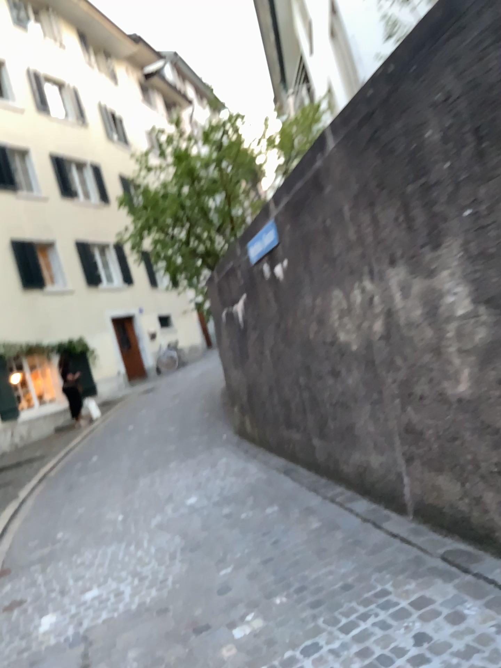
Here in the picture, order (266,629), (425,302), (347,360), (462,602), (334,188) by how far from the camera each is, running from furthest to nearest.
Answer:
(347,360), (334,188), (425,302), (266,629), (462,602)

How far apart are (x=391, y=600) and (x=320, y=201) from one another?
2.44m

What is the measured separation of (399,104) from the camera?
279 centimetres

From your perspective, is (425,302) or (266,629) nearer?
(266,629)

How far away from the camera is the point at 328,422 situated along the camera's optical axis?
4309mm

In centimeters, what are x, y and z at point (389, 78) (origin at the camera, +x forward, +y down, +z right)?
(285, -126, 71)

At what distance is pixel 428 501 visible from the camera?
3135mm

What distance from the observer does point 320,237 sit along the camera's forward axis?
389 cm

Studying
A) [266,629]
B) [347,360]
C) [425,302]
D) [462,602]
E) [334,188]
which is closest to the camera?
[462,602]

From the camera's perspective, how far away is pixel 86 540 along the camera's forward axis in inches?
187

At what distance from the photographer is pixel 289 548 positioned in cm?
348

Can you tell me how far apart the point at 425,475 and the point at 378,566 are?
1.83ft

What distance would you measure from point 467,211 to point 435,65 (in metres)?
0.68

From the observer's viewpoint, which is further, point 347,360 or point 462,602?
point 347,360

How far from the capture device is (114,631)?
10.2ft

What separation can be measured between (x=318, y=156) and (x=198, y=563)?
9.18ft

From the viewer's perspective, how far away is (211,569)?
11.5 feet

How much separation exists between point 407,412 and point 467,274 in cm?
98

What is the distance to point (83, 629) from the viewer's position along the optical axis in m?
3.25

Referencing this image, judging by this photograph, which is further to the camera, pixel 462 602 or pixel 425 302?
pixel 425 302

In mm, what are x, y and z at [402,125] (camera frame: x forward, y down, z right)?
(2799, -1007, 763)

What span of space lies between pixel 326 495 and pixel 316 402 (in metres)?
0.73

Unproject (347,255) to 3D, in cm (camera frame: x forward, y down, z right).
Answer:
(357, -45, 62)
